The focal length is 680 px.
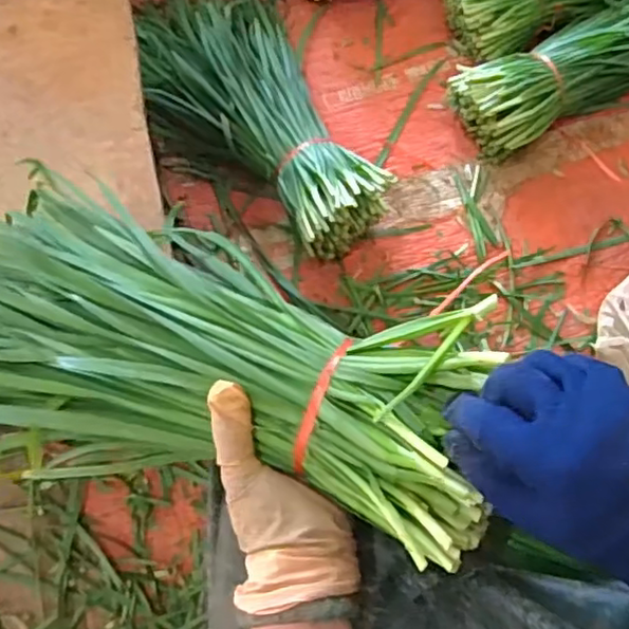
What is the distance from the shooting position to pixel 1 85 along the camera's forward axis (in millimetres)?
701

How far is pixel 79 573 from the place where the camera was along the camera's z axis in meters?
0.833

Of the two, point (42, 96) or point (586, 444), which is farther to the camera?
point (42, 96)

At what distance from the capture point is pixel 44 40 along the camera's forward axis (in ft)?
2.338

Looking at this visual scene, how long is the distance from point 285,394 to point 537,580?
18.7cm

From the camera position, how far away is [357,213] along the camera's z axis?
85.6cm

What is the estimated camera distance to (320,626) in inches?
14.46

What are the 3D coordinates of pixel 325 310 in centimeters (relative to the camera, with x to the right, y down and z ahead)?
(2.1, -0.3, 88.0)

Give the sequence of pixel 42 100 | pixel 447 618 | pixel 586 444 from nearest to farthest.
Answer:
pixel 586 444 → pixel 447 618 → pixel 42 100

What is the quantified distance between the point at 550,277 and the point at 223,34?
53.9cm

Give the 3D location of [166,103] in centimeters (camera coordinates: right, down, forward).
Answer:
(-18.9, -28.3, 97.4)

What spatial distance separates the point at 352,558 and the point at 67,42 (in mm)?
570

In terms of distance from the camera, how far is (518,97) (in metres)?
0.860

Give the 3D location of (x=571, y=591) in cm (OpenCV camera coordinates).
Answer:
(15.2, 16.3, 37.3)

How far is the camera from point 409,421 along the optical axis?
352 millimetres

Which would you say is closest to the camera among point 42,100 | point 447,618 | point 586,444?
point 586,444

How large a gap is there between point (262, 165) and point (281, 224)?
0.269ft

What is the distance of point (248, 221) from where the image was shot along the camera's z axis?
37.37 inches

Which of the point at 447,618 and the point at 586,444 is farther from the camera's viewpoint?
the point at 447,618

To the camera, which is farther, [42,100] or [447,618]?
[42,100]

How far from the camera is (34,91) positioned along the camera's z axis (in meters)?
0.696

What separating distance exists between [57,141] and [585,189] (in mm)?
646

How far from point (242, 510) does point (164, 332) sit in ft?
0.355
